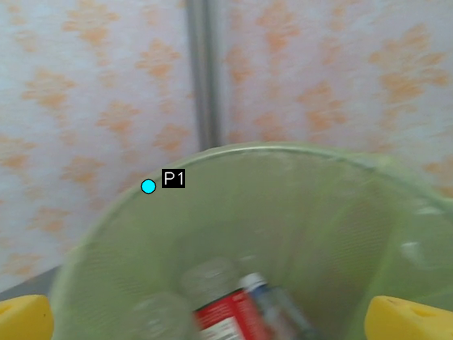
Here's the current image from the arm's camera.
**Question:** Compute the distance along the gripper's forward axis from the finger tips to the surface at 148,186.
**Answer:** About 15.6 centimetres.

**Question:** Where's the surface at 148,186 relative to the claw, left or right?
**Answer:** Left.

